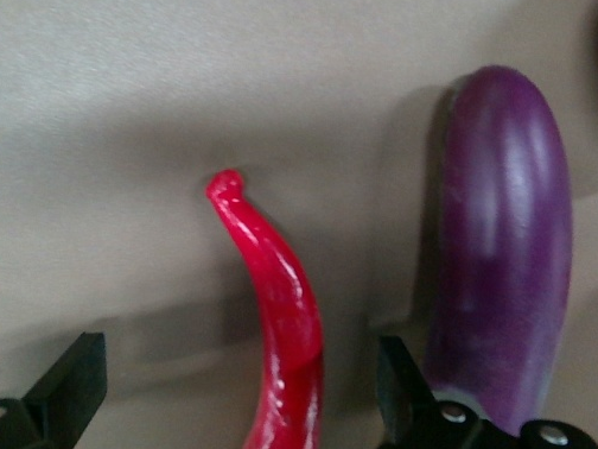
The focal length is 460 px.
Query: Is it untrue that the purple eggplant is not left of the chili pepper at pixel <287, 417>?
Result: no
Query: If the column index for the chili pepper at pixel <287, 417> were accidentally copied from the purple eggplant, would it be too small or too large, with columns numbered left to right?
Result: too large
